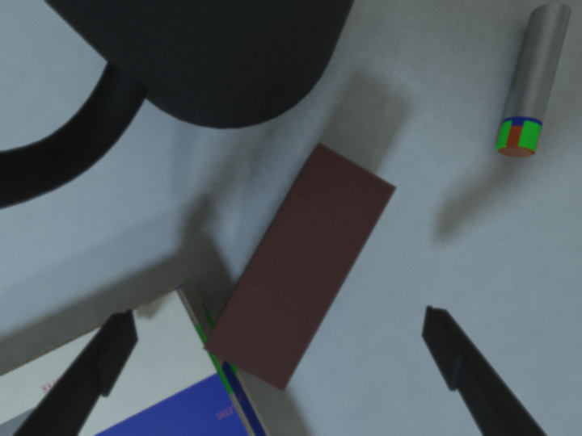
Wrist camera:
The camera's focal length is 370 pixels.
what is distance of the spot at pixel x=2, y=36 to the camera
I need it in m. Tell me briefly.
The spot at pixel x=2, y=36 sits 0.106 meters from the camera.
Depth to the spot at pixel x=581, y=170, please. I need it in m. Answer in a sentence.
Relative to the camera, the spot at pixel x=581, y=170 sits at a depth of 0.118 meters.
Taking depth into account, what's the distance between the battery at x=533, y=80 and the block at x=299, y=266? I need it in m. Answer in a sentence.
distance from the battery at x=533, y=80 to the block at x=299, y=266 is roughly 0.089 meters
please estimate depth for the battery at x=533, y=80
I need it in m. Answer in a sentence.
The battery at x=533, y=80 lies at roughly 0.107 meters from the camera.
What's the spatial distance between the spot at pixel x=175, y=215 and the spot at pixel x=320, y=176? I need it in m. Answer in a sentence.
The spot at pixel x=320, y=176 lies at a distance from the spot at pixel x=175, y=215 of about 0.049 meters.
